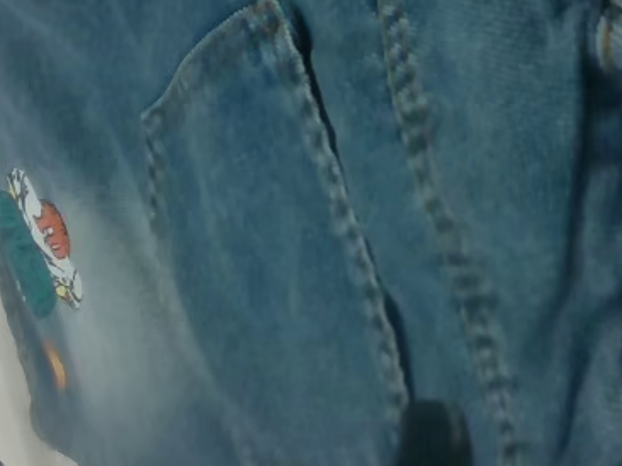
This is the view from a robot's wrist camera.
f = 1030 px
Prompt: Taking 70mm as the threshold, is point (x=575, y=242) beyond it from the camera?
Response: Yes.

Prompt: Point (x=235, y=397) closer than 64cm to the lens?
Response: Yes.

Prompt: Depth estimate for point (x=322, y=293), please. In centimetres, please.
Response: 24.3

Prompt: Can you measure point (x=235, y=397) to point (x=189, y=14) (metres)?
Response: 0.115

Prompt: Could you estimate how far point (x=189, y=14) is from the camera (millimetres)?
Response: 251

